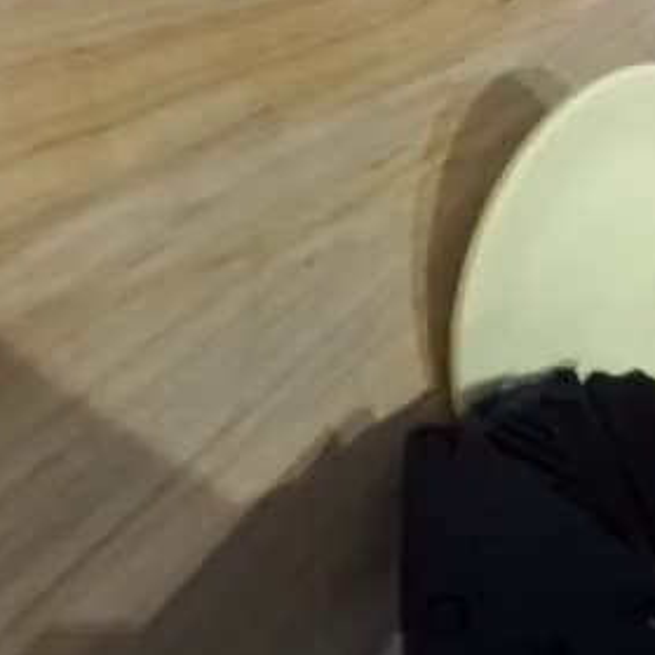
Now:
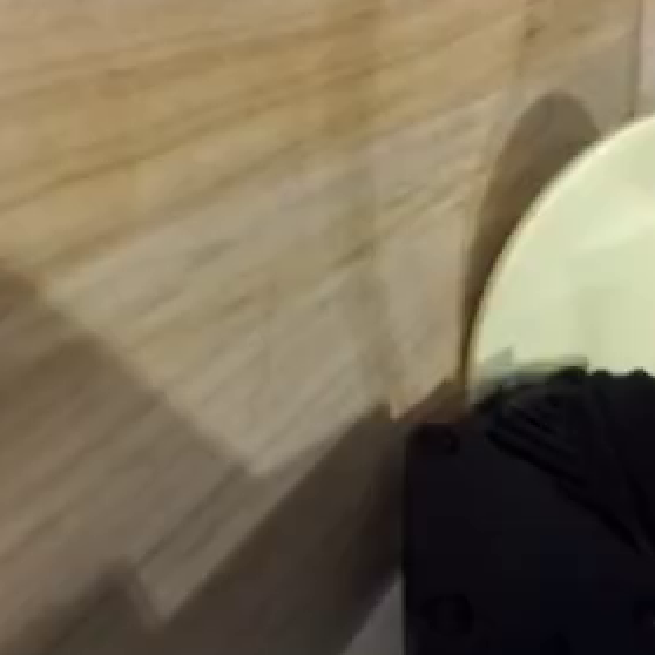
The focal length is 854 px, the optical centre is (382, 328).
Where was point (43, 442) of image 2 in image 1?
[42, 383]
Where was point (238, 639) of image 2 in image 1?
[254, 577]
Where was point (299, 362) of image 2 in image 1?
[291, 315]
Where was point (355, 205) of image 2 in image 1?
[335, 166]
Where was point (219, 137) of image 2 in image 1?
[188, 105]
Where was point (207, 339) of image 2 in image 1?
[195, 292]
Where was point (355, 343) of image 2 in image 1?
[348, 298]
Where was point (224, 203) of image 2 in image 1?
[199, 165]
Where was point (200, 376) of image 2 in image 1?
[191, 326]
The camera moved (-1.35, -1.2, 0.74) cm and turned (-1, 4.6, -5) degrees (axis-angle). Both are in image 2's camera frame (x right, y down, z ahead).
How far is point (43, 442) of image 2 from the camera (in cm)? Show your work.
Same point in image 1: (42, 383)
Lens distortion: small
With the camera's turn undone = (42, 383) rotated by (1, -4.6, 5) degrees = (-43, 336)
Parallax in y = 336 - 442 = -106 px
Pixels from centre = 336 - 328 = 8 px
Depth = (focal length * move down - pixels from centre * move ahead) / parallax = (854 * (-1.2) - 8 * 0.74) / (-106) = (-1024.8 - 5.92) / (-106) = -1030.72 / (-106) = 9.7 cm
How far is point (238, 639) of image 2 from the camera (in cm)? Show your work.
Same point in image 1: (254, 577)
Lens distortion: small
With the camera's turn undone = (254, 577) rotated by (1, -4.6, 5) degrees = (163, 550)
Parallax in y = 550 - 639 = -89 px
Pixels from centre = 550 - 328 = 222 px
Depth = (focal length * move down - pixels from centre * move ahead) / parallax = (854 * (-1.2) - 222 * 0.74) / (-89) = (-1024.8 - 164.28) / (-89) = -1189.08 / (-89) = 13.4 cm
